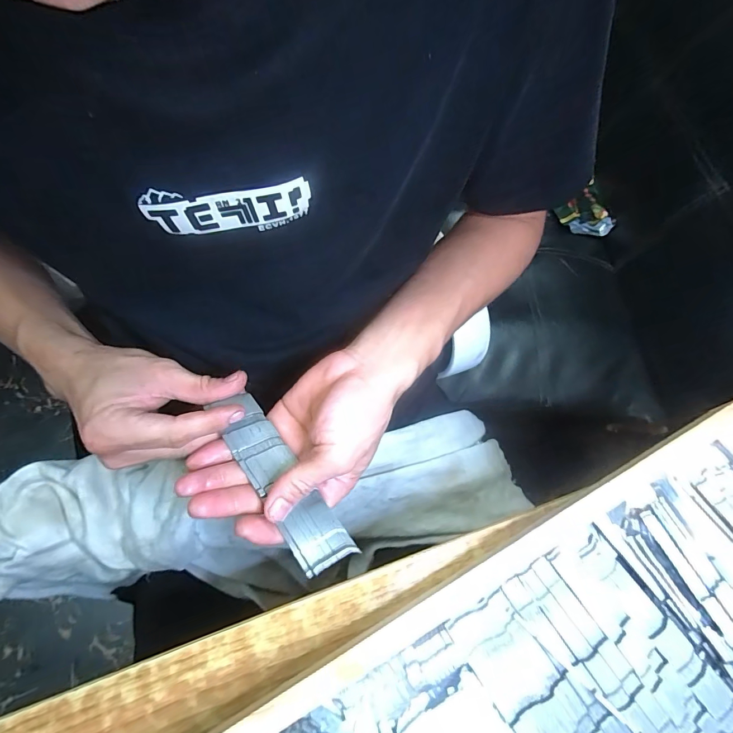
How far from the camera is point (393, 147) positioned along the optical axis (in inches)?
8.95

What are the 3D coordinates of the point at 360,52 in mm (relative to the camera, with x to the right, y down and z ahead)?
(-3, -147, 183)

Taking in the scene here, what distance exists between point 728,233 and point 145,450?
0.928 meters

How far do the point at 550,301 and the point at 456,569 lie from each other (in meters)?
0.683

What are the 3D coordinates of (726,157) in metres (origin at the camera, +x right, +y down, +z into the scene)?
(0.652, -0.378, 0.705)

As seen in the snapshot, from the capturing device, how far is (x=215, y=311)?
328 mm

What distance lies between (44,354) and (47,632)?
2.861 ft

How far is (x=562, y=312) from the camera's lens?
776 mm

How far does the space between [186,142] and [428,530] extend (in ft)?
1.403

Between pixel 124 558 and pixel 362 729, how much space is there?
0.929 ft

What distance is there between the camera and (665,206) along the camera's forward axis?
0.805 m

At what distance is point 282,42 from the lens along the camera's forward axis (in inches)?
6.65

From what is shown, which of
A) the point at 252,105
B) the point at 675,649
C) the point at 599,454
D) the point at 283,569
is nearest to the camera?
the point at 252,105

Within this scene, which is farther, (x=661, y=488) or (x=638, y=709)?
(x=661, y=488)

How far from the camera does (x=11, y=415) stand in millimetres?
999

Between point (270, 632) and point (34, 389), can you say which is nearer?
point (270, 632)

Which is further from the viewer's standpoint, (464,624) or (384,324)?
(384,324)

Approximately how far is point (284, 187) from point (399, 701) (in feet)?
0.913

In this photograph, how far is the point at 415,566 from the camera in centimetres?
23.5

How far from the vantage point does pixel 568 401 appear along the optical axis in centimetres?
70.1

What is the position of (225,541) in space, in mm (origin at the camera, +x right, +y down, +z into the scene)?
(-139, 172, 384)

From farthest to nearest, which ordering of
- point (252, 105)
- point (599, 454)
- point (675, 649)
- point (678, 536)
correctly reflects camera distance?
point (599, 454), point (678, 536), point (675, 649), point (252, 105)

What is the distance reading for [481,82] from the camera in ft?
0.705
